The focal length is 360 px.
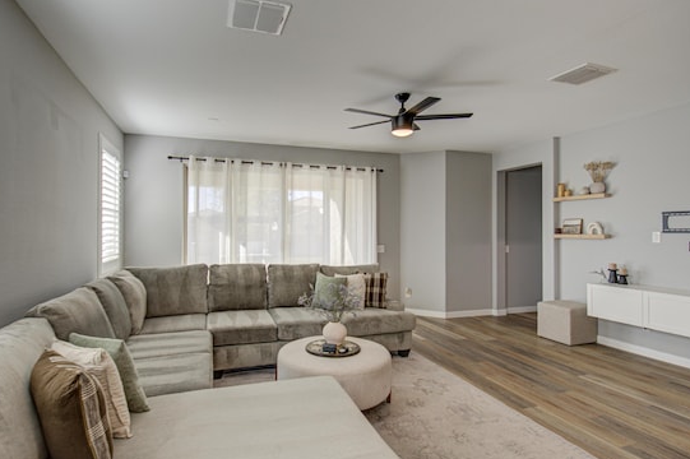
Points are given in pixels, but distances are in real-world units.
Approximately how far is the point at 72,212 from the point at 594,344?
5.72 metres

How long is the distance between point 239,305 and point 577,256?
4.33m

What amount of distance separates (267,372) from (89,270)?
1927 millimetres

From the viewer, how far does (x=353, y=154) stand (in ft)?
18.9

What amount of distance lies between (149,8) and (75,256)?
2068 mm

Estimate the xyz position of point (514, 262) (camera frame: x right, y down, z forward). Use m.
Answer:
(2.81, 0.54, 6.27)

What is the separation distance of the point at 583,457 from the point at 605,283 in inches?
108

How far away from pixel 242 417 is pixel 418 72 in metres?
2.72

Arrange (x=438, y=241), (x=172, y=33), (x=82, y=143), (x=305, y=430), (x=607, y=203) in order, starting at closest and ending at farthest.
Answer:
(x=305, y=430) < (x=172, y=33) < (x=82, y=143) < (x=607, y=203) < (x=438, y=241)

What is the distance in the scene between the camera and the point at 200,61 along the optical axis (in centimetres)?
271

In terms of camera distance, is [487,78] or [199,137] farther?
[199,137]

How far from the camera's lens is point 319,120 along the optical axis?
13.8 feet

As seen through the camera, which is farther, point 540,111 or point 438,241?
point 438,241

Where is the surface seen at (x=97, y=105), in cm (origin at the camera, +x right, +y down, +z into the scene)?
(-251, -126, 349)

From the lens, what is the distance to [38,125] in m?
2.22

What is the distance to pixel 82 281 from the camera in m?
3.03

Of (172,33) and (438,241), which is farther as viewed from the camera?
(438,241)

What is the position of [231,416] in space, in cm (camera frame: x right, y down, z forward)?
(-53, 87, 166)

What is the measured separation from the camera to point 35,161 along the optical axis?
2.17 metres

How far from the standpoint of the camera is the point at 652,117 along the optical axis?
4164mm

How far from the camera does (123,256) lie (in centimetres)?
460

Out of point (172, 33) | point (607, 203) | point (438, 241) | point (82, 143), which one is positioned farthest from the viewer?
point (438, 241)

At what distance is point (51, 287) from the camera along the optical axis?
7.98 ft
